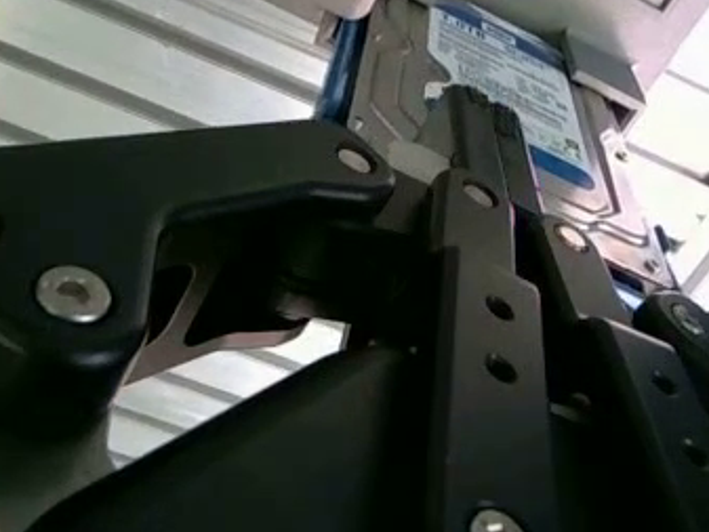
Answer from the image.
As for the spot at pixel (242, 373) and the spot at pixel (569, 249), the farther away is the spot at pixel (242, 373).
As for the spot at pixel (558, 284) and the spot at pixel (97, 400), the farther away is the spot at pixel (558, 284).
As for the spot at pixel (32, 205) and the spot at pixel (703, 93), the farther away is the spot at pixel (703, 93).
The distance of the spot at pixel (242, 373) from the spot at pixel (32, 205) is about 40.0 cm.
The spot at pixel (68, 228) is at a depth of 8.3 cm.
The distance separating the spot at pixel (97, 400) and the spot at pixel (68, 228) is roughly 1.7 cm.
